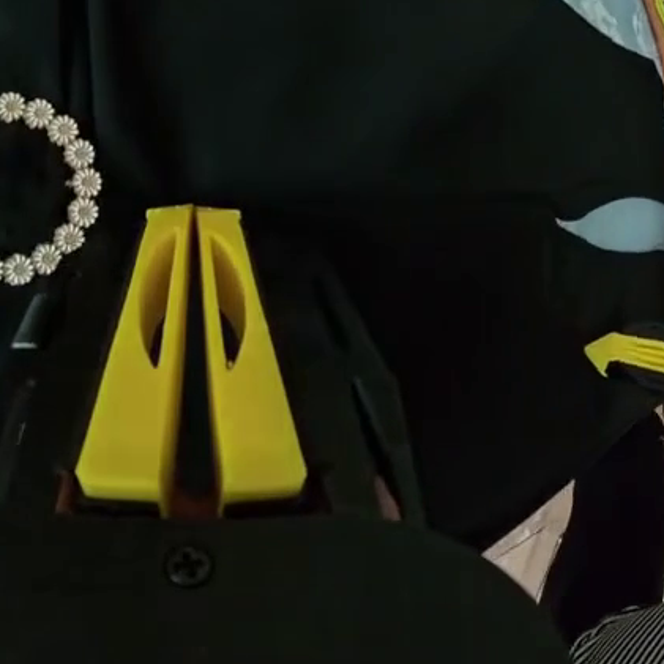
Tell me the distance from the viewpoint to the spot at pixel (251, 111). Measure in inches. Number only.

7.5

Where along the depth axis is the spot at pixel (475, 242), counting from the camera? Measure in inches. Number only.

12.5

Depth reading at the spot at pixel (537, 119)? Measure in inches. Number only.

15.6

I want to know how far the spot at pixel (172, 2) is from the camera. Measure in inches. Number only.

6.2

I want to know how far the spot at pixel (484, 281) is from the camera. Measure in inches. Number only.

13.1

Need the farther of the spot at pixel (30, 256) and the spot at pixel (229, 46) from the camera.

spot at pixel (229, 46)

